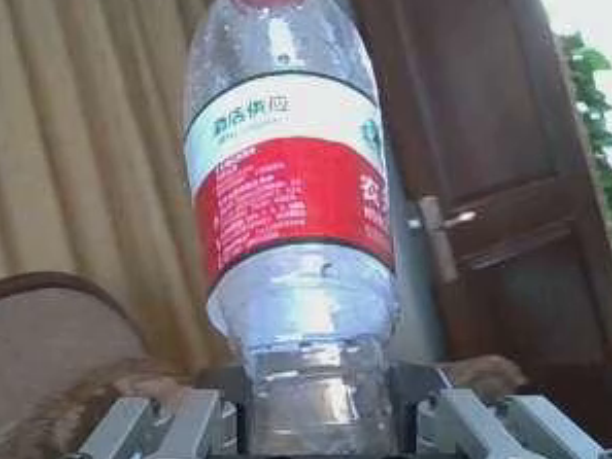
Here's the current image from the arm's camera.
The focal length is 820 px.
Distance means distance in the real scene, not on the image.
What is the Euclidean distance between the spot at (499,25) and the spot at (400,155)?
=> 67 cm
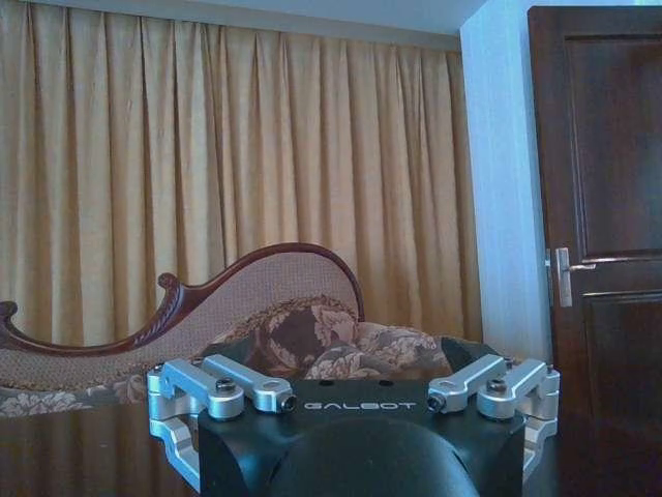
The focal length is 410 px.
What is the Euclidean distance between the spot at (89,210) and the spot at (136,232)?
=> 24 cm
